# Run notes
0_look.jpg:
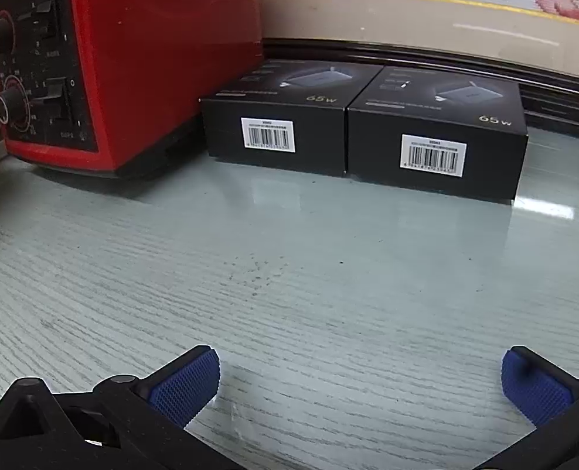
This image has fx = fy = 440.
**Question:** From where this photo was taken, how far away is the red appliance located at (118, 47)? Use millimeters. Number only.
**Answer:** 220

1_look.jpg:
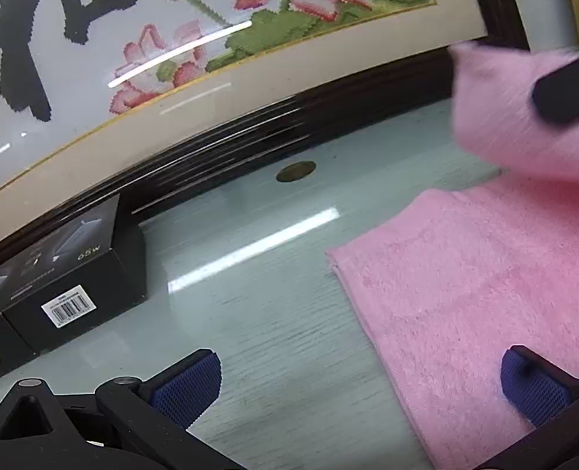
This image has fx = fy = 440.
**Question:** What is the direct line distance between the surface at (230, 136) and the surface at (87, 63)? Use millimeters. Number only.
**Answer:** 157

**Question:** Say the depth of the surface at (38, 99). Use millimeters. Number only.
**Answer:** 354

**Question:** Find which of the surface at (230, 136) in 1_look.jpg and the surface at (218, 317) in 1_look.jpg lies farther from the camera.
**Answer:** surface at (230, 136) in 1_look.jpg

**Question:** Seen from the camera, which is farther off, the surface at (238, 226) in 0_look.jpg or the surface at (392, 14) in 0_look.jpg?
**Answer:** surface at (392, 14) in 0_look.jpg

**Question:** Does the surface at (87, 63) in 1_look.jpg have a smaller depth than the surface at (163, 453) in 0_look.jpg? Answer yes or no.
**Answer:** no

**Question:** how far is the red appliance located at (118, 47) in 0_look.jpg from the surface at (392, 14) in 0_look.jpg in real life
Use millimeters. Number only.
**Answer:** 233

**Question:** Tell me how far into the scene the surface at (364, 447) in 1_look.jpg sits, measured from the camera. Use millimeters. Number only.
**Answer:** 150

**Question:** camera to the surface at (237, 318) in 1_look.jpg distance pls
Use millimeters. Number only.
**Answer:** 241

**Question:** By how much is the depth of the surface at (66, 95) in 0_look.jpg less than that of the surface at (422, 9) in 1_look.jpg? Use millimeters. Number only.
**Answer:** 134

